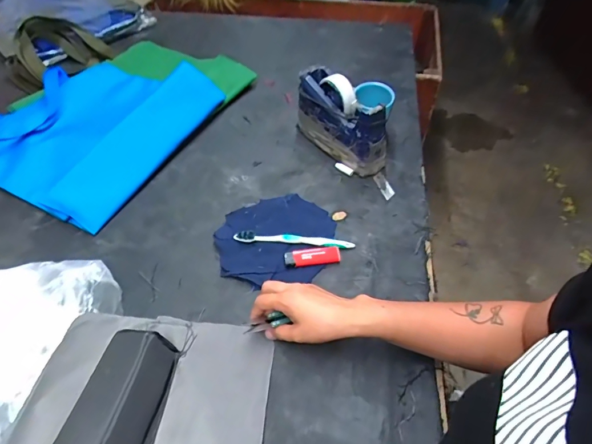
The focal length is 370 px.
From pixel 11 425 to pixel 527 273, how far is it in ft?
5.298

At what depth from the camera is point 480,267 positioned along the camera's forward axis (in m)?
1.503

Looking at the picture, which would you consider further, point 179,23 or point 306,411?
point 179,23

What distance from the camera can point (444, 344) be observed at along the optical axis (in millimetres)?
403

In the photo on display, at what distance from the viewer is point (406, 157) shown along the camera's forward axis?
69.4 cm

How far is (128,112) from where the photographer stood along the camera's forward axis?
748 millimetres

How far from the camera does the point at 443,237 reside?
162.0 cm

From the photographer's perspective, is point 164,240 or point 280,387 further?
point 164,240

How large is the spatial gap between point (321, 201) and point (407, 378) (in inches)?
11.84

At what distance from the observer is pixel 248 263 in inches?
21.29

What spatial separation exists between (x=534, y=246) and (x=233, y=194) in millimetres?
1448

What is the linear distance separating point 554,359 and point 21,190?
77.5 centimetres

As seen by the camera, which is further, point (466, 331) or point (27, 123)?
point (27, 123)

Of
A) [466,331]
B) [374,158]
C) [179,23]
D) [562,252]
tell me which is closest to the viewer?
[466,331]

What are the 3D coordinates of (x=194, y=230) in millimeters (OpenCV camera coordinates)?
(-162, 14, 593)

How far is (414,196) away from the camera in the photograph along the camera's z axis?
0.628 m

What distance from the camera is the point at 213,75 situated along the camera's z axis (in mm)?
818

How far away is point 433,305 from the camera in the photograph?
0.425m

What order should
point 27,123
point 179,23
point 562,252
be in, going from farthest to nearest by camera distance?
point 562,252 → point 179,23 → point 27,123

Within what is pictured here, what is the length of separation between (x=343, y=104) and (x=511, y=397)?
0.524m

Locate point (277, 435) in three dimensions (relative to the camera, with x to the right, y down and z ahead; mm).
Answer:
(-20, 232, 404)

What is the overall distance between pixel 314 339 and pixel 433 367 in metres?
0.149

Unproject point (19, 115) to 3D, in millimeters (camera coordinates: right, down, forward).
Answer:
(-530, -204, 714)
